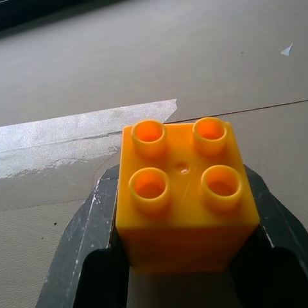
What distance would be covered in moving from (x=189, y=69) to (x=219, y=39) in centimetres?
4.4

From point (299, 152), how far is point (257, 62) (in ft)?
0.243

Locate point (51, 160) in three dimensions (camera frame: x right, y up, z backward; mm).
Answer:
(-50, -3, -123)

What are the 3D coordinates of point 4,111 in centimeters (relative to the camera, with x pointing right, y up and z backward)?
(-9.5, 2.7, -15.7)

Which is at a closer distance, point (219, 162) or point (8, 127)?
point (219, 162)

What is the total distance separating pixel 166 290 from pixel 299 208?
0.055 m

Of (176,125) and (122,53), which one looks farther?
(122,53)

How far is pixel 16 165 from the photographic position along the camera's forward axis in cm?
12.4

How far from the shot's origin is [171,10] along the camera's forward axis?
0.221 metres

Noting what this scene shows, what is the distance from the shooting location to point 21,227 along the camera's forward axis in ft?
0.329

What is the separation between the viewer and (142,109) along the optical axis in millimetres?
139

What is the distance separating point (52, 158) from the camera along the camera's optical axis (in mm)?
123

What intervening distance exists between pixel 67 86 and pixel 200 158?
0.126 meters

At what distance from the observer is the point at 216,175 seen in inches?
2.49

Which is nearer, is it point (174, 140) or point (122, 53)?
point (174, 140)

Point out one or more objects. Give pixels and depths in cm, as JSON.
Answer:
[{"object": "yellow cube", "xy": [184, 193], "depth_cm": 6.4}]

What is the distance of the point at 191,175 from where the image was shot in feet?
0.221

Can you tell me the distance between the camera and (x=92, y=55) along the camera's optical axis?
188mm
